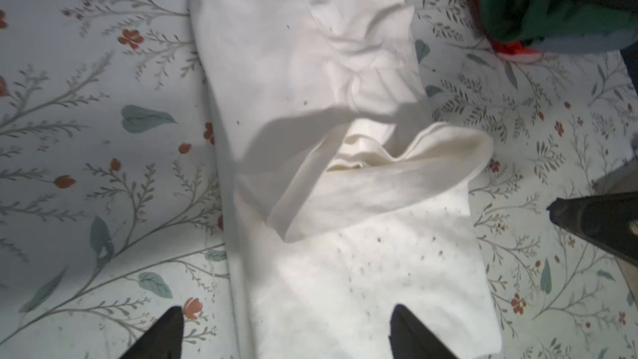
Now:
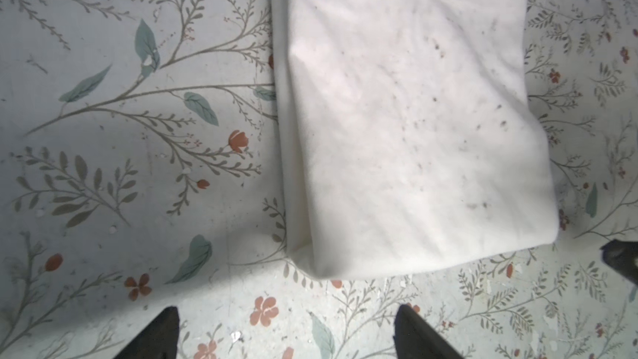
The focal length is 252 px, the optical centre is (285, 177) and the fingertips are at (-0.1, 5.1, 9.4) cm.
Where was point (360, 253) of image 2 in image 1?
out of view
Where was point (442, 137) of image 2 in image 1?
[387, 276]
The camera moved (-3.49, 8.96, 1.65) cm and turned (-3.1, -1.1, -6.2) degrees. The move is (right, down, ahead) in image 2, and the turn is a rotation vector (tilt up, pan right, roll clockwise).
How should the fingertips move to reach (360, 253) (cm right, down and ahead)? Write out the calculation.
Same point in image 1: out of view, so can't triangulate
Depth by eye ≈ 12.8 cm
Right of the camera ≈ 3.8 cm
Down from the camera ≈ 3.6 cm
From the fingertips = (right, down, depth) - fingertips = (3.8, 3.6, 12.8) - (-0.1, 5.1, 9.4) = (3.9, -1.5, 3.4) cm
Between the fingers? no
